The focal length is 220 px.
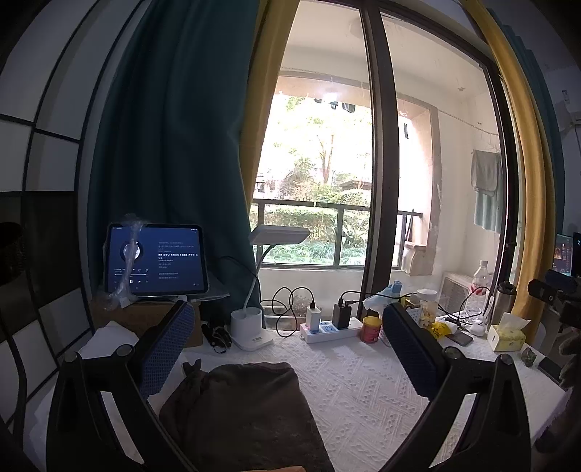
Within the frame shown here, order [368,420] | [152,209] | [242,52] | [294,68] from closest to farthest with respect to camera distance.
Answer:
[368,420] < [242,52] < [152,209] < [294,68]

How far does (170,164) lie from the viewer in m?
0.465

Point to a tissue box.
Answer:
(507, 336)

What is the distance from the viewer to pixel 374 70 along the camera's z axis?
0.577 m

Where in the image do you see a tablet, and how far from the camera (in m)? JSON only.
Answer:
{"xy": [156, 260], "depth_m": 0.435}

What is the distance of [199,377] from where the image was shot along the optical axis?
32.0 centimetres

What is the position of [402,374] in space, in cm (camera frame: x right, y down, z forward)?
(26.2, 31.0, 40.2)

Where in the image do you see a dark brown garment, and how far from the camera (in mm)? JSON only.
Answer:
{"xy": [240, 410], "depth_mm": 286}

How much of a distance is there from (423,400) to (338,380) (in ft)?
0.643

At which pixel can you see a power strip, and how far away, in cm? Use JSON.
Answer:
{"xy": [330, 329], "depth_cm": 59.0}

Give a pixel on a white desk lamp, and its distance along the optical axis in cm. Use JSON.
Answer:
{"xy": [251, 327], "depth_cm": 54.3}

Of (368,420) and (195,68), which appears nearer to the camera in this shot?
(368,420)

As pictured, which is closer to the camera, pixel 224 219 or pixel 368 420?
pixel 368 420

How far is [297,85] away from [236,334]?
895 mm

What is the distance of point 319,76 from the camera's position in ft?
2.346

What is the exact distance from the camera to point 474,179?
4.507 feet

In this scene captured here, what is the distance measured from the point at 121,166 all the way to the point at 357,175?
83.9 centimetres

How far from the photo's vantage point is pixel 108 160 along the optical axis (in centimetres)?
40.1

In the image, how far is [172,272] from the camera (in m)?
0.443

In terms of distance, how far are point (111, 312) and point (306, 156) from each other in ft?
2.711

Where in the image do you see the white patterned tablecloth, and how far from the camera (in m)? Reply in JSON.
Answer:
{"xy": [363, 392], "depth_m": 0.360}

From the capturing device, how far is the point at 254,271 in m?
0.542

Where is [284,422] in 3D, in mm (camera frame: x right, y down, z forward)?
(-7, 294, 274)
